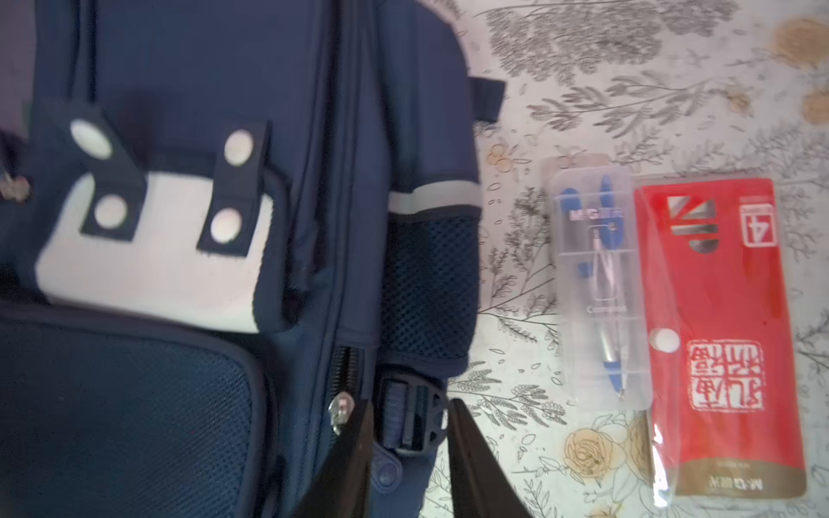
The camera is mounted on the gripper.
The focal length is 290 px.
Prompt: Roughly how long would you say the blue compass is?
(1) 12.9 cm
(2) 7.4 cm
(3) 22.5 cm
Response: 1

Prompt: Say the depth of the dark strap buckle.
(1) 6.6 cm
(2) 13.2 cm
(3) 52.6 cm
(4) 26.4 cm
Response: 2

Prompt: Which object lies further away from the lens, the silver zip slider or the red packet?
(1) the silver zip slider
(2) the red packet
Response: 2

